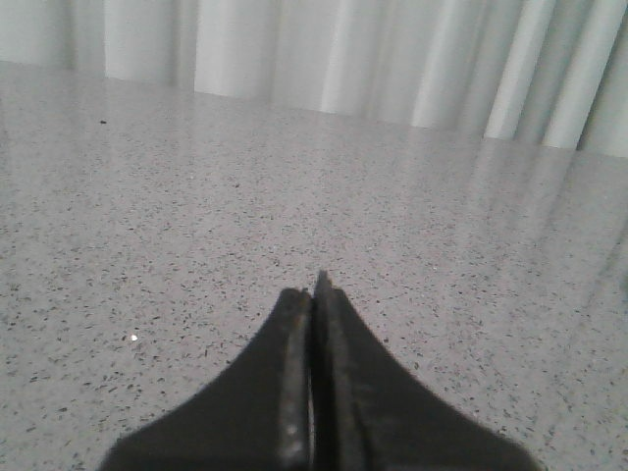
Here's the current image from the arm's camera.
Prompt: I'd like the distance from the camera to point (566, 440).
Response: 201 mm

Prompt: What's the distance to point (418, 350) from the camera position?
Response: 240 mm

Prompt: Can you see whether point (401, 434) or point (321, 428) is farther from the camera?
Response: Point (321, 428)

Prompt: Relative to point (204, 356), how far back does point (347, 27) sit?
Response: 438 mm

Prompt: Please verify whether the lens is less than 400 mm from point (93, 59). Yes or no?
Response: No

